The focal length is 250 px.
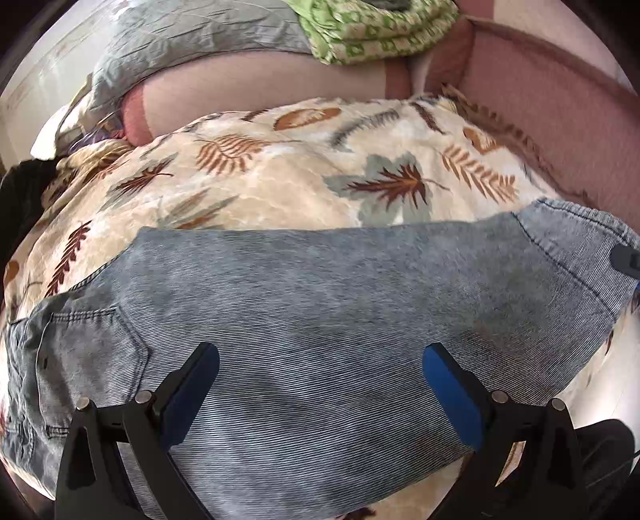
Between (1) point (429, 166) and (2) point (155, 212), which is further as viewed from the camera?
(1) point (429, 166)

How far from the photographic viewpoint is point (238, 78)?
413 mm

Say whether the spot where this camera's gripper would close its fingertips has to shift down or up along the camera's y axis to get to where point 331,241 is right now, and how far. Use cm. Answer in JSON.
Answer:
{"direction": "up", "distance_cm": 6.0}

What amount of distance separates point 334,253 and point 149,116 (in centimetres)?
61.0

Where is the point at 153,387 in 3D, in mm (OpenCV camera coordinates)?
(-108, 74, 122)

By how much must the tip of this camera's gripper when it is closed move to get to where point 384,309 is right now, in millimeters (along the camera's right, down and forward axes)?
(43, -12, 25)

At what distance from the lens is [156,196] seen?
0.26 metres

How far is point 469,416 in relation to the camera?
6.4 centimetres

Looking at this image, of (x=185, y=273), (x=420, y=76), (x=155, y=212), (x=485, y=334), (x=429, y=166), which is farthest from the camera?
(x=420, y=76)

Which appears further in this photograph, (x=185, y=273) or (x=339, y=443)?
(x=185, y=273)

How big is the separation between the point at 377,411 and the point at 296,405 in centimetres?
4.5

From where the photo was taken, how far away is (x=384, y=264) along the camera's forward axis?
17.5cm

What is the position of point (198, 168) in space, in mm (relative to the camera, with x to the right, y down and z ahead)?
(-172, -153, 298)

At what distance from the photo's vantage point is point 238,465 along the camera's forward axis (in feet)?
0.32

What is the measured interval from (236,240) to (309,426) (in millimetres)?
141

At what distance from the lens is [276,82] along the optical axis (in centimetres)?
44.2

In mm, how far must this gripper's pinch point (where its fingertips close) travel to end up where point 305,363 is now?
18

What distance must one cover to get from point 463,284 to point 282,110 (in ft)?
1.62

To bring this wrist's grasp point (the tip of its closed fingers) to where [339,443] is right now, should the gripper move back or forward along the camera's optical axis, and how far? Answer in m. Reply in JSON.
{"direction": "back", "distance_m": 0.023}

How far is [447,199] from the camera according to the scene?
246mm

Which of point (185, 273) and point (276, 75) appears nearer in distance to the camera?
point (185, 273)

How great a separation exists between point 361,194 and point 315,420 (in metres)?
0.21

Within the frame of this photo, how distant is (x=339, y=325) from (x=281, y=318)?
0.04 metres

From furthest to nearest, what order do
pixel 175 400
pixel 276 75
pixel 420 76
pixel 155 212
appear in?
1. pixel 420 76
2. pixel 276 75
3. pixel 155 212
4. pixel 175 400

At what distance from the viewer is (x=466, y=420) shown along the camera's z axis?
65 millimetres

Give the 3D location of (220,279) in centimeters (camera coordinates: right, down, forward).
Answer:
(-7.0, 0.3, 16.6)

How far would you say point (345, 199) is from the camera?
0.24 m
